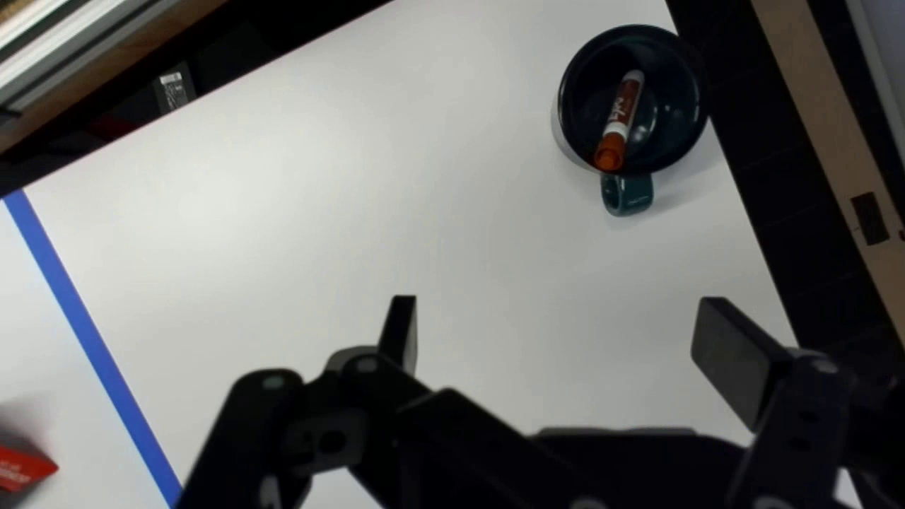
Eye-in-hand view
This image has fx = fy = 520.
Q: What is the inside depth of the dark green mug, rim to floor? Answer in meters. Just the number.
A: 0.083
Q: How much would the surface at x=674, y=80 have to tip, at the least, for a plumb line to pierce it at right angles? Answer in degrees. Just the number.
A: 87
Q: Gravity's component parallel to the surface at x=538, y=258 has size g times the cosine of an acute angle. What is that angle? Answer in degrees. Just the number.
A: 90
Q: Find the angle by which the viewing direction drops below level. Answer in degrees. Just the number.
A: 80
